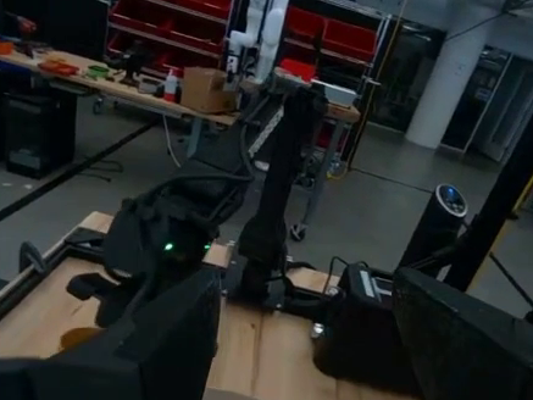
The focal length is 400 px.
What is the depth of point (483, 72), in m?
5.610
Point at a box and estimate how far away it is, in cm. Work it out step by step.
Location: (205, 98)
Edges: (208, 68), (208, 112)
Apparent span = 112 - 68 = 44 px
Physical span ≈ 29.0 cm
Distance = focal length × physical span / apparent span = 400 × 29.0 / 44 = 263.6 cm
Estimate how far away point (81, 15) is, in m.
4.360
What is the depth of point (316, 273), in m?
0.953
